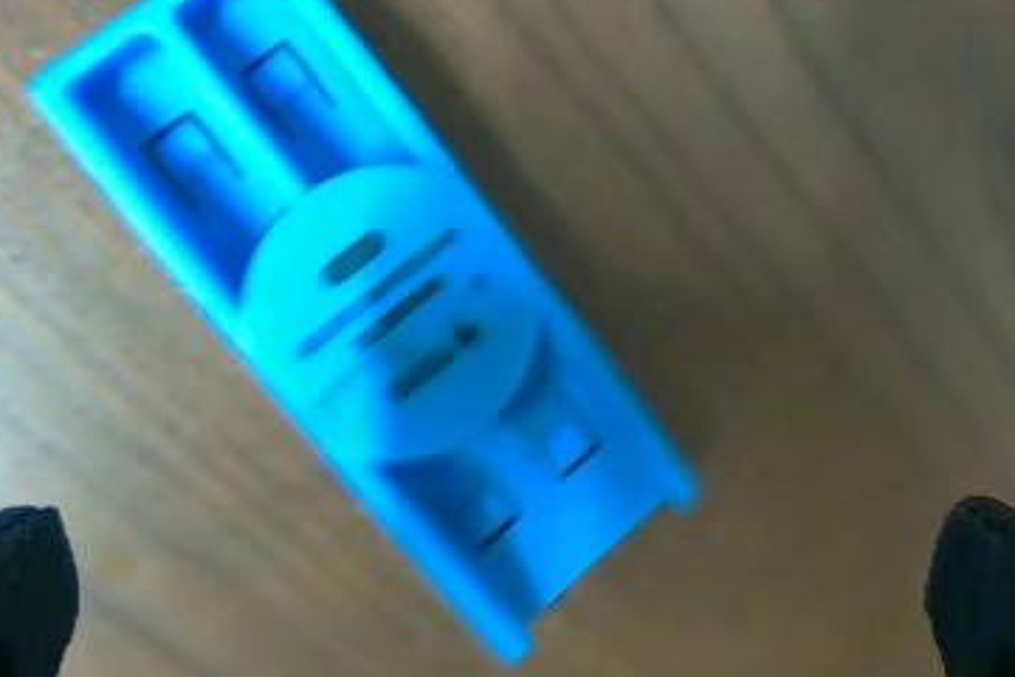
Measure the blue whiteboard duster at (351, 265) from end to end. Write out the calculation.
True span ≈ 13.7 cm
Opposite edges: (142, 4), (591, 565)
Span in pixels = √((591 − 142)² + (565 − 4)²) = 719 px
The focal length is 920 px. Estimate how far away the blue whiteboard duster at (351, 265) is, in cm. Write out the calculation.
Depth = focal length × true span / span in pixels = 920 × 13.7 / 719 = 17.5 cm
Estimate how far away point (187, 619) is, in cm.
18.3
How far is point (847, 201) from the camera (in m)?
0.22
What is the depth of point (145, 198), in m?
0.16
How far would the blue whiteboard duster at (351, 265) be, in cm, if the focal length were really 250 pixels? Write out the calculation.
Depth = focal length × true span / span in pixels = 250 × 13.7 / 719 = 4.8 cm
